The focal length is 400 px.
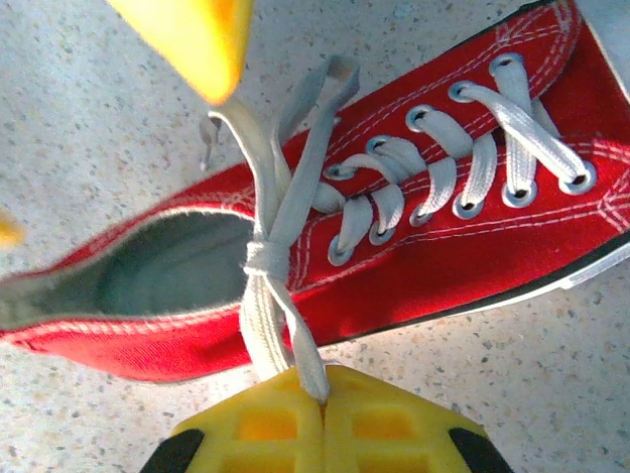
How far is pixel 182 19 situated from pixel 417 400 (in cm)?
8.4

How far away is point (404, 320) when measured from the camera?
0.13 metres

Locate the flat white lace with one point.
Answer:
[262,327]

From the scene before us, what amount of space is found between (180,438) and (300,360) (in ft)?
0.09

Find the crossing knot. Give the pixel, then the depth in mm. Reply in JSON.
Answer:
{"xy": [259, 258], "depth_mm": 91}

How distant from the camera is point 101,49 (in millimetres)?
215

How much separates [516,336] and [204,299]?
0.372 feet

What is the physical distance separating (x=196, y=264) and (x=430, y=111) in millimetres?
87

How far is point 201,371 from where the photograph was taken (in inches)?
5.35

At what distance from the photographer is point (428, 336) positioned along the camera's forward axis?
15.2cm

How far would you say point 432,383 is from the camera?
14.9 cm

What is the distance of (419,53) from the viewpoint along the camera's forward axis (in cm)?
17.2

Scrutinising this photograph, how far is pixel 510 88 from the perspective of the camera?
0.12 metres

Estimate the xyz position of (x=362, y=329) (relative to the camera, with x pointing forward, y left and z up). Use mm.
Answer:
(129, -16, -30)

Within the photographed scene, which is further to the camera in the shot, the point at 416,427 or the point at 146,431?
the point at 146,431

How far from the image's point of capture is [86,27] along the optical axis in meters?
0.22

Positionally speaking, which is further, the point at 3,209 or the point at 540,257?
the point at 3,209

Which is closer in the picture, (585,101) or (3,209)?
(585,101)

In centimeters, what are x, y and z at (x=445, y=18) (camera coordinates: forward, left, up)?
(17.2, -5.7, 9.6)
